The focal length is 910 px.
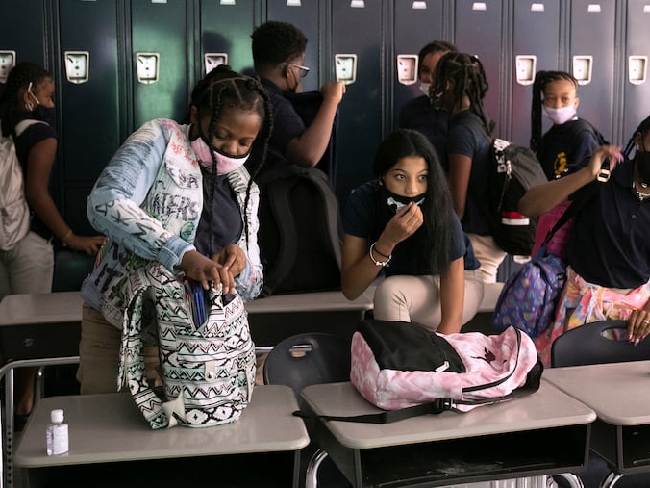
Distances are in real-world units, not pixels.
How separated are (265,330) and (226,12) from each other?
2.27m

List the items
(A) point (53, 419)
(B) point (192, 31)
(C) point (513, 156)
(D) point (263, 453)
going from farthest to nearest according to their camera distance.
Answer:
(B) point (192, 31) > (C) point (513, 156) > (D) point (263, 453) > (A) point (53, 419)

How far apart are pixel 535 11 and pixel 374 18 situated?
0.99 m

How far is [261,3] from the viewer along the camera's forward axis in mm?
4906

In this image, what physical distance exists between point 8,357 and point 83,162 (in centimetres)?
196

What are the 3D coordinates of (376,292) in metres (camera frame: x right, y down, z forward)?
(0.17, 0.16, 3.03)

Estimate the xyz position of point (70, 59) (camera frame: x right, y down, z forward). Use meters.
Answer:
(-1.31, -0.95, 4.71)

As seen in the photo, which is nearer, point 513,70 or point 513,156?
point 513,156

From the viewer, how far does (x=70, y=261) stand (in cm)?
451

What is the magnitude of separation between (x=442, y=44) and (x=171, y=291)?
294 centimetres

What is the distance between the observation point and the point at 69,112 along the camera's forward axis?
15.7ft

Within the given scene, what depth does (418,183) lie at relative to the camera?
2.96 metres

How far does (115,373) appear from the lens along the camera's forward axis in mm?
2376

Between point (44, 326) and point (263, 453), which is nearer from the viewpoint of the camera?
point (263, 453)

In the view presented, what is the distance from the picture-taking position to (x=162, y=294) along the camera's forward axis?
6.78 ft

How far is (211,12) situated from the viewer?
487cm

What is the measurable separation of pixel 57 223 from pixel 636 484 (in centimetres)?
280

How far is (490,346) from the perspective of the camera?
8.01 ft

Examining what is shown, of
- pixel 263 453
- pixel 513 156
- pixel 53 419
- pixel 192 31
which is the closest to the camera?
pixel 53 419

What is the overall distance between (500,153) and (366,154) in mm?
1460

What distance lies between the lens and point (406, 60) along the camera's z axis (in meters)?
5.12

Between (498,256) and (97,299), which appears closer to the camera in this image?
(97,299)

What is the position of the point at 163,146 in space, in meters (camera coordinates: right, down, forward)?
(-0.40, -0.24, 2.24)
